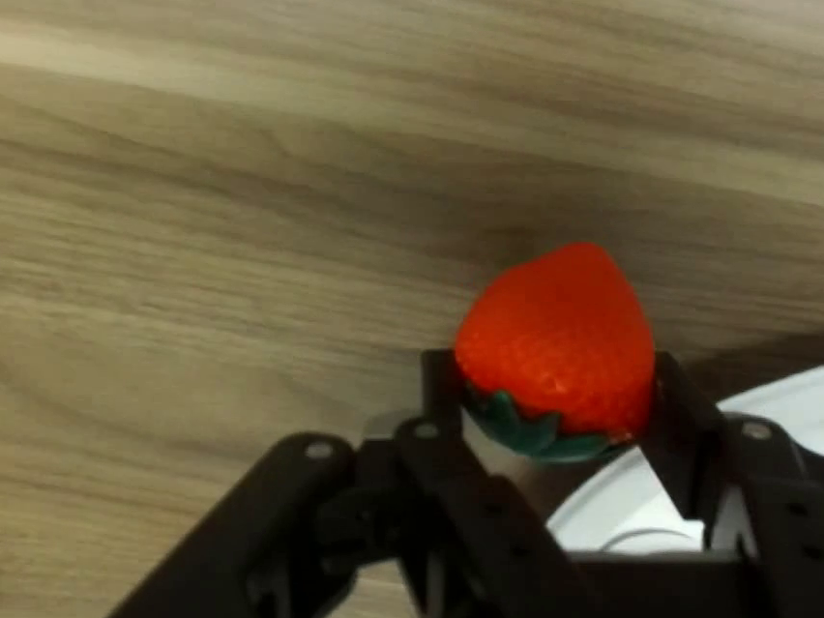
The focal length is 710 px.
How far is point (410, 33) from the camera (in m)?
0.164
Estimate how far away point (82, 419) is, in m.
0.215
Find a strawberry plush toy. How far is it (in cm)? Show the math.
Location: (556, 338)
Edges: (517, 266), (594, 457)
Span in the image = √((594 − 517)² + (457 − 266)²) = 206 px
Physical span ≈ 4.4 cm
Depth = focal length × physical span ÷ span in the image = 710 × 4.4 ÷ 206 = 15.2 cm
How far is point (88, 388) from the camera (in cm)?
21.0
